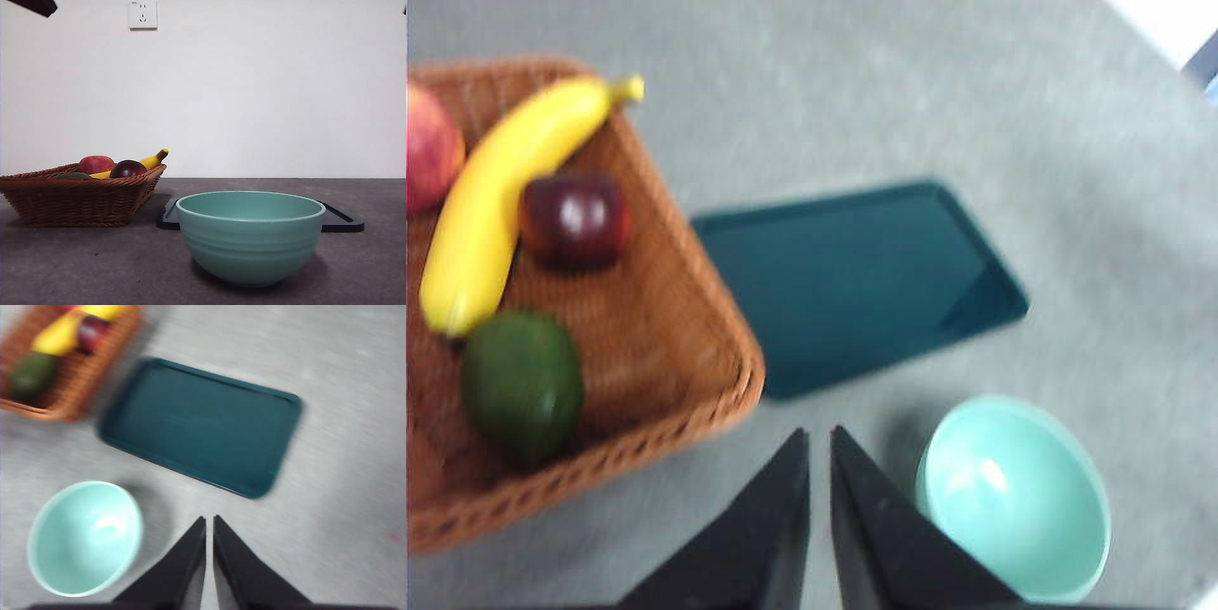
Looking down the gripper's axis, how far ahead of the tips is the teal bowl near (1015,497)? 20.9 centimetres
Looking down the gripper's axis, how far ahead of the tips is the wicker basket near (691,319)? 21.7 centimetres
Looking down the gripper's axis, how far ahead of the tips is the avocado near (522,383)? 14.5 centimetres
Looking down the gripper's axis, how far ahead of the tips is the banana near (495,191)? 23.7 centimetres
